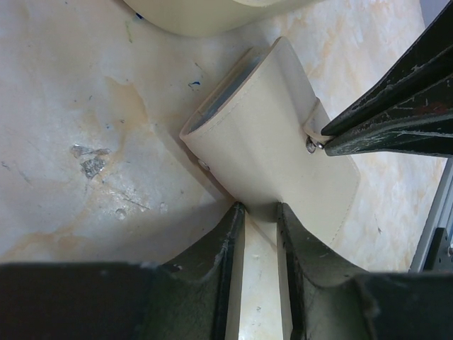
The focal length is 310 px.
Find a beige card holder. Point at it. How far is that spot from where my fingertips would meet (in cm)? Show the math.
Where the fingertips would meet: pixel (260, 210), depth ≈ 14.9 cm
Beige card holder: pixel (243, 134), depth ≈ 12.8 cm
Forward = object depth - fingertip depth = 12.8 - 14.9 = -2.1 cm
Right of the fingertips ≈ -0.7 cm
Down from the fingertips ≈ -3.4 cm
Total distance = √(forward² + right² + down²) = √((-2.1)² + (-0.7)² + (-3.4)²) = 4.1 cm
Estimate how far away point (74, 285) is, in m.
0.03
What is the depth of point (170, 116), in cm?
13.1
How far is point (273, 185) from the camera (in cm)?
14.2
